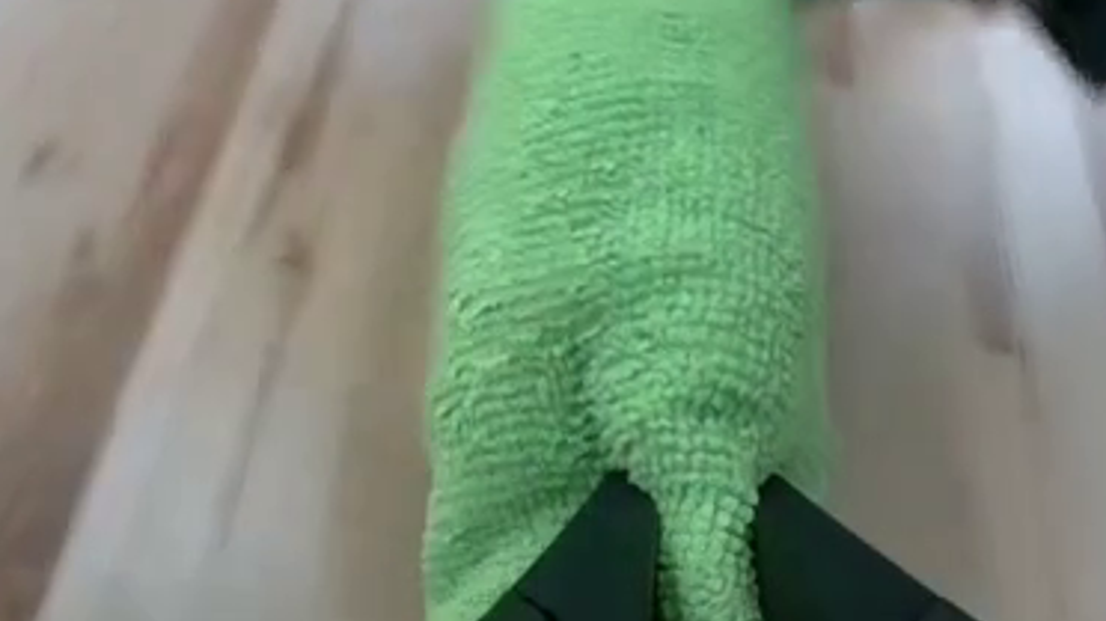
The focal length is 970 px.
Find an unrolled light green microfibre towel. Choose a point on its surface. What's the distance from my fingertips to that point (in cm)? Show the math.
Where the fingertips would meet: at (712, 525), depth ≈ 11.0 cm
Unrolled light green microfibre towel: at (631, 248), depth ≈ 10.9 cm
Forward = object depth − fingertip depth = 10.9 − 11.0 = -0.1 cm
Right of the fingertips ≈ -0.9 cm
Down from the fingertips ≈ -3.1 cm
Straight-line distance = √(forward² + right² + down²) = √((-0.1)² + (-0.9)² + (-3.1)²) = 3.2 cm
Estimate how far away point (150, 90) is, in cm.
15.0
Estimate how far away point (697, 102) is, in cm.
12.2
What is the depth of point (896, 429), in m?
0.199
